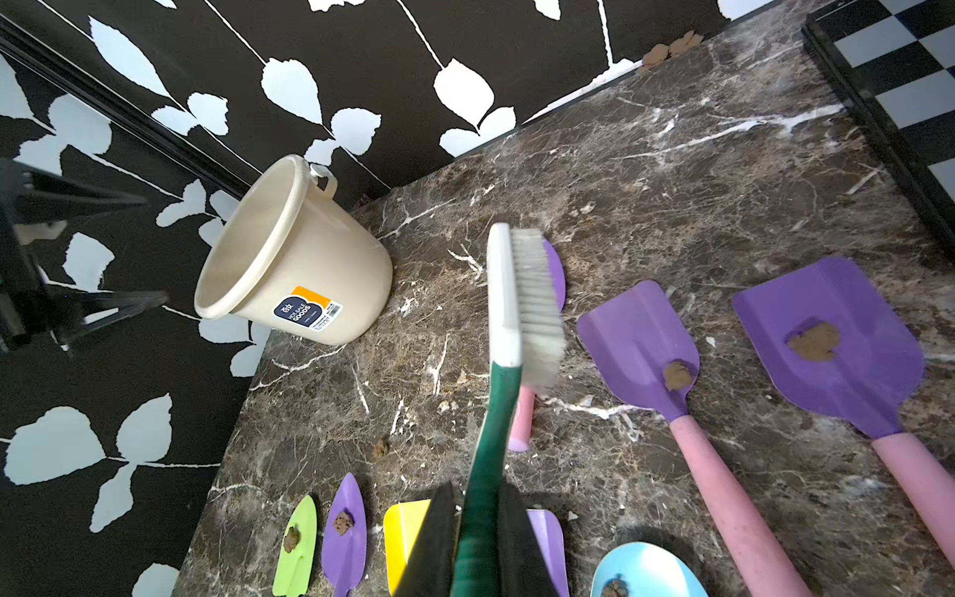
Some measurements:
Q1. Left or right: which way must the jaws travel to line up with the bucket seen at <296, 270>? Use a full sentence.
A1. Relative to my fingers, the bucket seen at <296, 270> is on my left.

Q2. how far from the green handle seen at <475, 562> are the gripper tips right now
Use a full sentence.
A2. The Euclidean distance from the gripper fingertips to the green handle seen at <475, 562> is 0.024 metres.

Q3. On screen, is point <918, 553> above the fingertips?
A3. No.

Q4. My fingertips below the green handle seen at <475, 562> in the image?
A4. No.

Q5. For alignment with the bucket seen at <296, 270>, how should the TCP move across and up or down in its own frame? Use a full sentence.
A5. To line the gripper up with the bucket seen at <296, 270> in its own frame, it should move 0.199 metres to the left and 0.045 metres down.

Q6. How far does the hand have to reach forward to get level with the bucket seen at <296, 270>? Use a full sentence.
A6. The along-axis distance from the fingertips to the bucket seen at <296, 270> works out to 0.286 metres.

